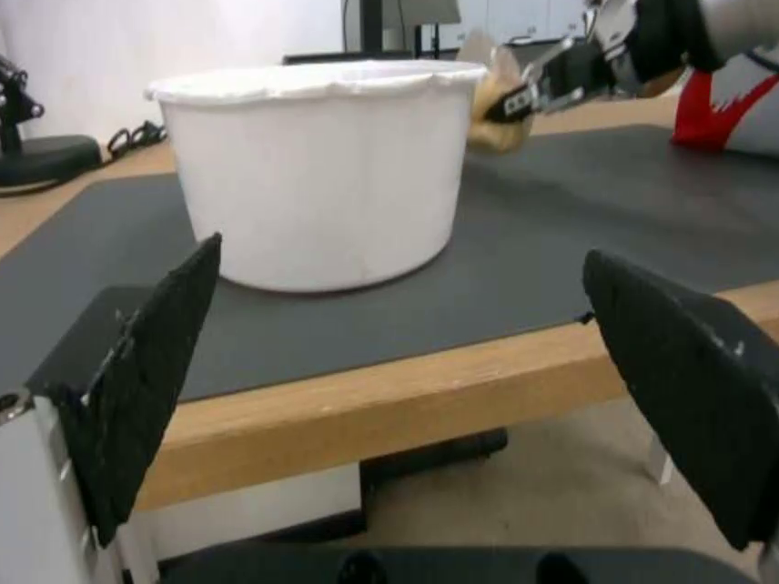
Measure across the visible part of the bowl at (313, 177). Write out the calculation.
Actual span ≈ 18.0 cm
Edge pixels: (181, 184), (461, 170)
Apparent span = √((461 - 181)² + (184 - 170)²) = 280 px
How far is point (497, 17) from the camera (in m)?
2.79
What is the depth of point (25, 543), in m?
0.06
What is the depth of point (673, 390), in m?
0.09
